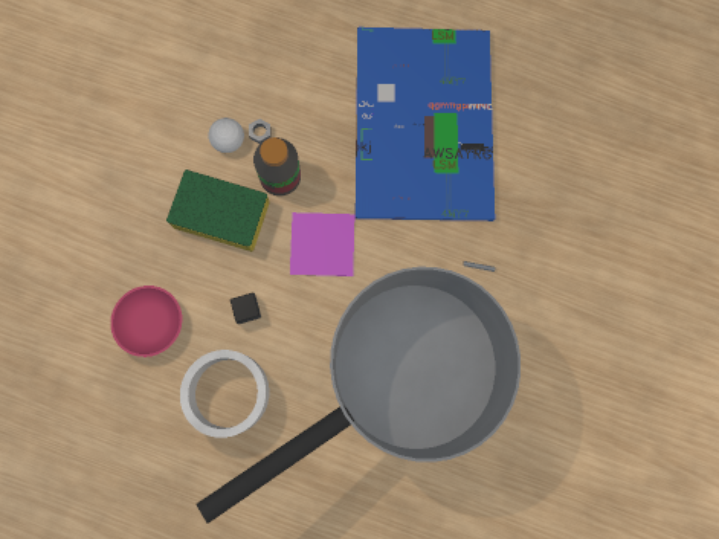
> Tell me the distance from the camera to the bowl near (145, 321).
97.2 centimeters
> distance the book near (423, 125) and the tile near (322, 245)
19.5 centimeters
> Measure how far the bottle near (277, 167) and the spot at pixel (315, 435) are from each other.
29.3 centimeters
> What is the direct line distance between the spot at pixel (203, 235) and the bowl near (145, 321)?
12.0 centimeters
> From where this photo was taken, how far away is the bottle near (277, 167)?
91.2 centimeters
> Say the depth of the book near (423, 125).
101.0 centimeters
